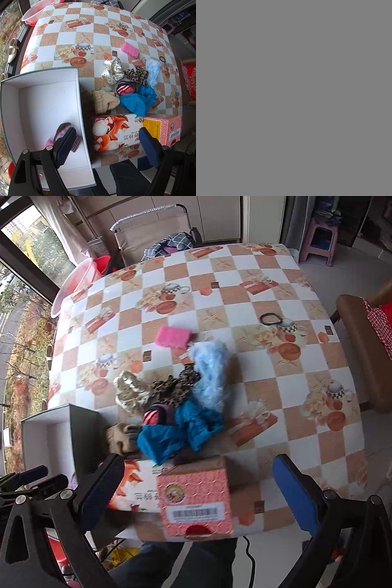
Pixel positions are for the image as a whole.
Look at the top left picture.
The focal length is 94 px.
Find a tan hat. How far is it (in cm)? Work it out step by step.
Position in the image: (105, 101)
Opposite edges: (93, 102), (116, 96)
Apparent span = sqrt((116 - 93)**2 + (102 - 96)**2) = 24 px
Real span ~ 6.0 cm
Distance = focal length * real span / apparent span = 94 * 6.0 / 24 = 23.5 cm
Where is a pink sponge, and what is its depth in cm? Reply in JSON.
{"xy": [49, 142], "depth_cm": 20.7}
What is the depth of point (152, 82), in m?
0.301
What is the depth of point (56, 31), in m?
0.230
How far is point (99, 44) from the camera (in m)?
0.286
